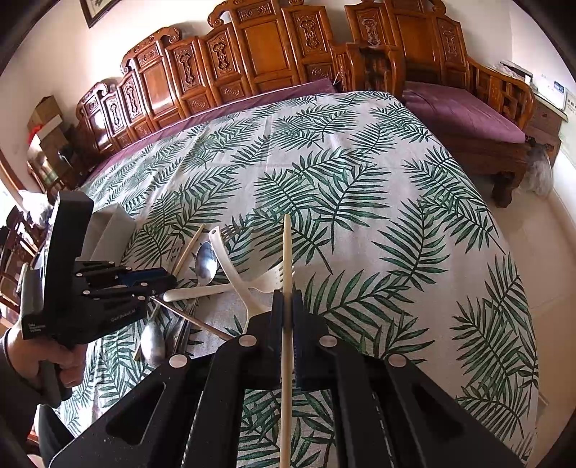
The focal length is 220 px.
- Which object, the pale chopstick at (287, 259) or the spot at (280, 315), has more distance to the camera?
- The pale chopstick at (287, 259).
- From the camera, how far is the spot at (404, 333)? Roughly is fine.
- 0.15 meters.
- What depth would a depth sensor at the camera report for the spot at (214, 264)? Roughly is fine.
- 0.21 meters.
- Estimate depth: the spot at (349, 211). Roughly is fine.
- 0.24 meters.
- Can you tell me which is farther away, the spot at (118, 253) or the spot at (195, 85)?
- The spot at (195, 85).
- Compute the depth of the spot at (268, 217) in camera coordinates. Roughly is fine.
- 0.26 meters.
